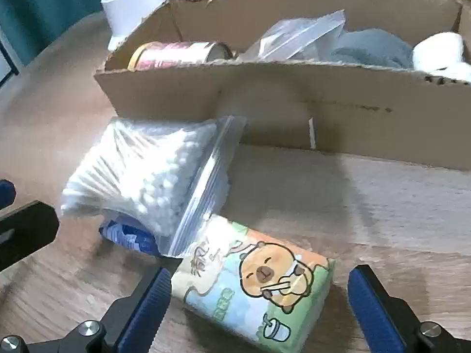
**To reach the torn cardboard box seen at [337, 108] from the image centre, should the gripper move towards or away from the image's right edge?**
towards

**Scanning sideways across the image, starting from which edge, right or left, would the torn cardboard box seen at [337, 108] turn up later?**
left

